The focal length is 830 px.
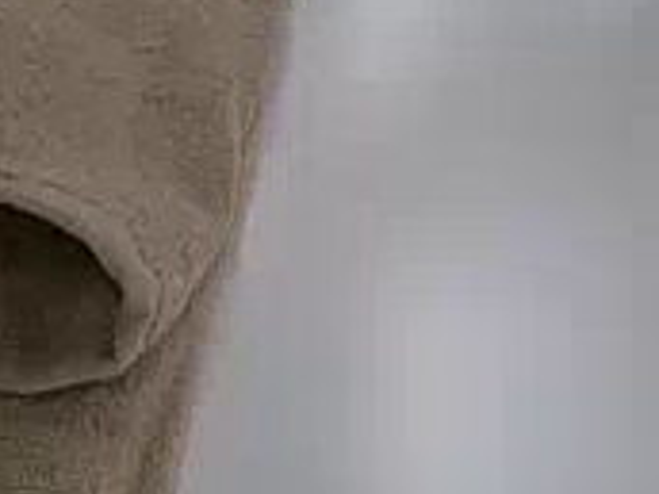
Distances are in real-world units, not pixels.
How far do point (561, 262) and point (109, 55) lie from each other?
217mm

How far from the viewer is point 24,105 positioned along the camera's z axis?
0.865ft

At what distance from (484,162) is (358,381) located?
0.16m

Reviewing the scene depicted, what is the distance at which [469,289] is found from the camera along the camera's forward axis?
343 mm

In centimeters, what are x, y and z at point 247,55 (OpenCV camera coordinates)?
(-3.4, -7.8, 33.7)

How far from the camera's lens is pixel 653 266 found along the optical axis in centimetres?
42.7

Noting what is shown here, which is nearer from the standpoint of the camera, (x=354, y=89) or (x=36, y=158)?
(x=36, y=158)

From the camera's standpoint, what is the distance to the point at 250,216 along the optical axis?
304 mm

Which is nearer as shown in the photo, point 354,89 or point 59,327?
point 59,327

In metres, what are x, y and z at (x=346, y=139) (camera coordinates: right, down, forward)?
(0.006, -0.046, 0.364)

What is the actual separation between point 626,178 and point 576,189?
5.0 cm

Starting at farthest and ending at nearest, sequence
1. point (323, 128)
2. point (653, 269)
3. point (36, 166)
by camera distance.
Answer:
point (653, 269), point (323, 128), point (36, 166)

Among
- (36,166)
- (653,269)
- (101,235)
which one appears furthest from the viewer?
(653,269)

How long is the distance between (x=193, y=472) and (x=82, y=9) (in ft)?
0.60

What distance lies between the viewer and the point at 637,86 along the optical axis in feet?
1.82

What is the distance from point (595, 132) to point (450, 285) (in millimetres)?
194

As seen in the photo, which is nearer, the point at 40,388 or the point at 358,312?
the point at 40,388

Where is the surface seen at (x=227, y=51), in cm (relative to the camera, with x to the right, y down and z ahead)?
(-4.1, -7.8, 32.9)

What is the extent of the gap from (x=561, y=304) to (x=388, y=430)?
0.13 meters

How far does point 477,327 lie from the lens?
0.33 metres

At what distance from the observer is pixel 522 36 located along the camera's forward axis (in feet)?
1.70

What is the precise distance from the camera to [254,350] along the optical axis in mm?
266

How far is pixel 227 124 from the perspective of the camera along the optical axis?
29.4cm
